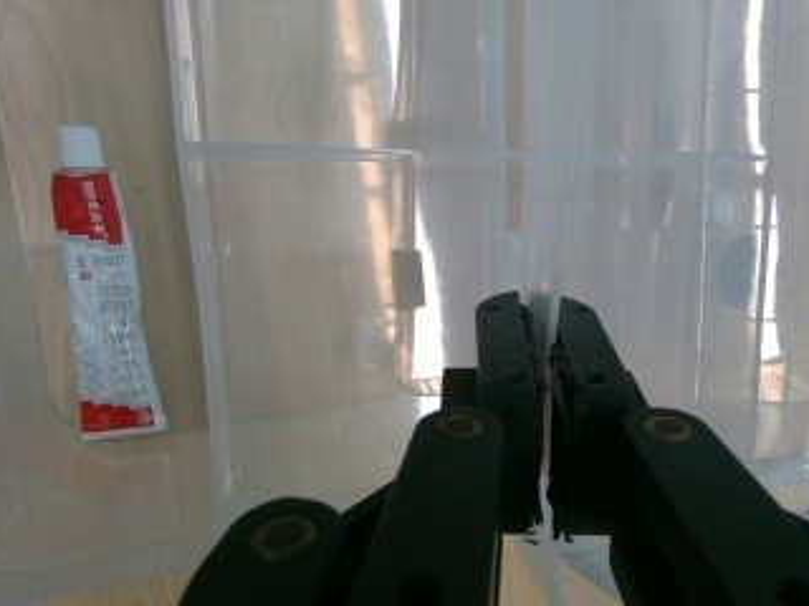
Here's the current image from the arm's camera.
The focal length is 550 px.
Give me the longest visible dimension of the red-and-white tube @ (99, 284). [inches] Answer in JSON.
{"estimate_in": 4.8}
How far away from the viewer does the red-and-white tube @ (99, 284) sit, in inches? Answer in JSON.
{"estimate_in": 8.1}
